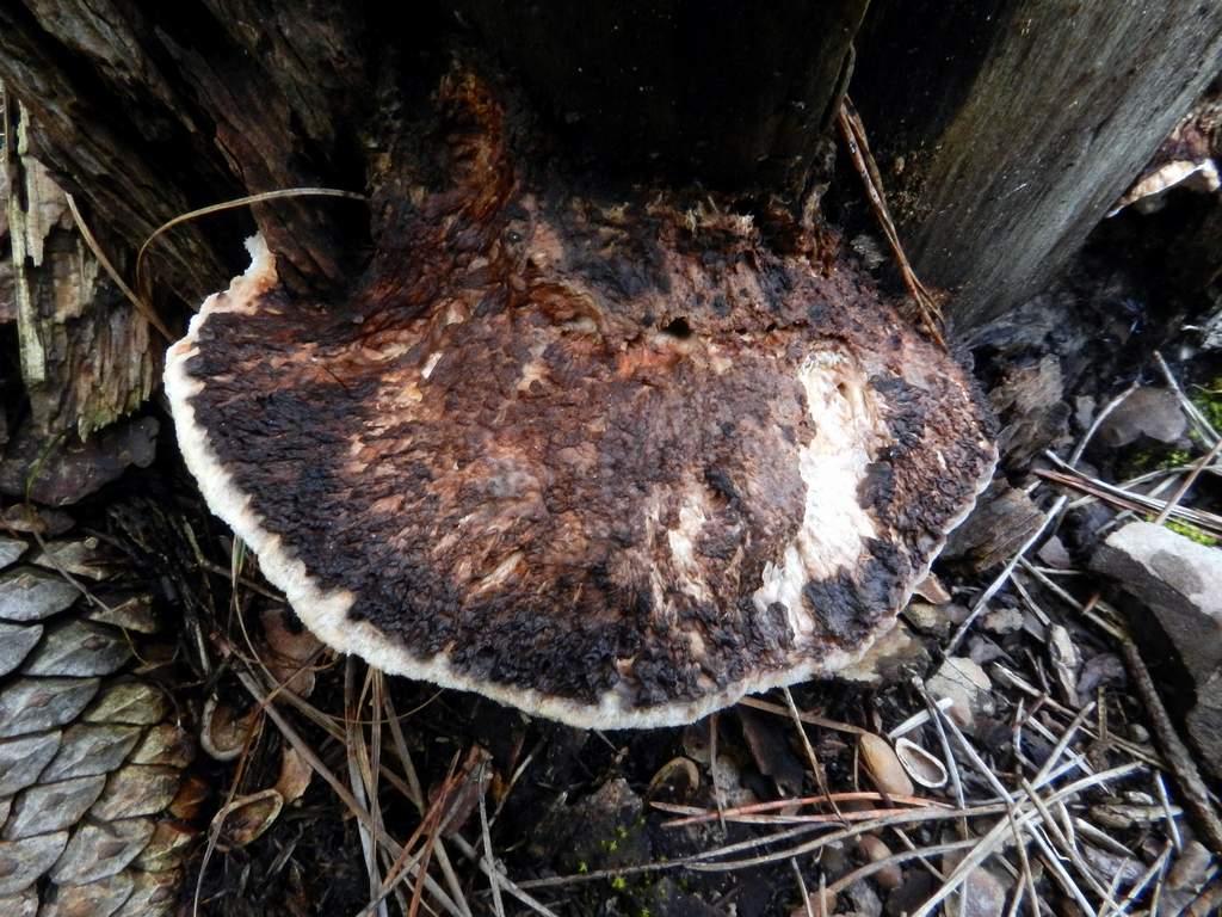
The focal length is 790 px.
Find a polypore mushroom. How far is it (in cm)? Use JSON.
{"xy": [581, 441], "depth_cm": 16.8}
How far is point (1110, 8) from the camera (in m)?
0.170
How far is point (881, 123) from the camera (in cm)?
18.3
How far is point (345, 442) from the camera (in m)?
0.168
